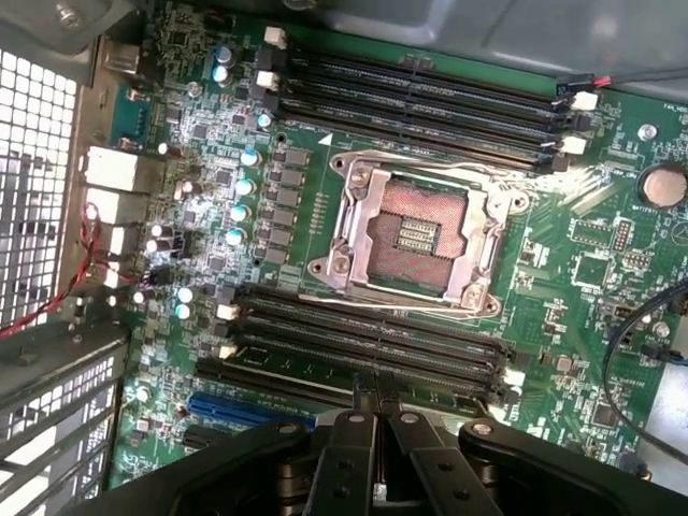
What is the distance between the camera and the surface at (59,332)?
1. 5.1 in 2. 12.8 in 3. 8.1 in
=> 3. 8.1 in
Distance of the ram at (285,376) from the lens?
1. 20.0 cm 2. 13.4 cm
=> 1. 20.0 cm
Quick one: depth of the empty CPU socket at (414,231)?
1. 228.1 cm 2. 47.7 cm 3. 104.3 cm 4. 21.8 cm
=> 4. 21.8 cm
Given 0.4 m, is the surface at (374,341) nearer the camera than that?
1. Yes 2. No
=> 1. Yes
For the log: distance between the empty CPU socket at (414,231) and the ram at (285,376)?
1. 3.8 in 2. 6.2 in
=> 1. 3.8 in
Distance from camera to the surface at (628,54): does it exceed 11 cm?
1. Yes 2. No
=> 1. Yes
